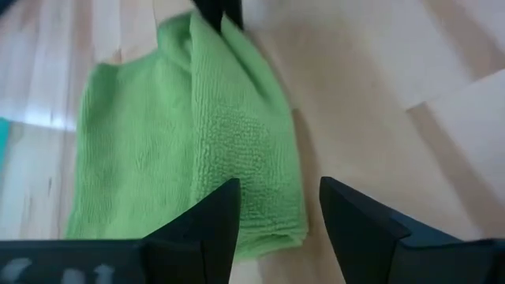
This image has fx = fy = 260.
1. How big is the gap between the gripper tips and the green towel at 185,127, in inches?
The gap is 3.3 in.
